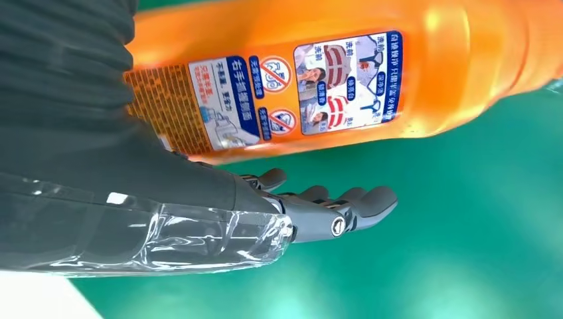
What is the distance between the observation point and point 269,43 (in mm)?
114

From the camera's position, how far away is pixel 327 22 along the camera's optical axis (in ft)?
0.372

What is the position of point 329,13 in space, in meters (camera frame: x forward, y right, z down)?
(0.113, 0.018, -0.055)

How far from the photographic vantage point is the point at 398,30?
0.378ft

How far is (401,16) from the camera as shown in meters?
0.114

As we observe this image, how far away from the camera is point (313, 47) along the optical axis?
0.377 ft

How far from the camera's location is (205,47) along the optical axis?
0.115 m

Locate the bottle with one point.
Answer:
[346, 80]

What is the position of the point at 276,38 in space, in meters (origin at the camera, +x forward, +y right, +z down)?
(0.113, -0.002, -0.046)

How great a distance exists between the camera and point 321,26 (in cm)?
11.3

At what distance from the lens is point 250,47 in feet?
0.375

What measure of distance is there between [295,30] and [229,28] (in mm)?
25
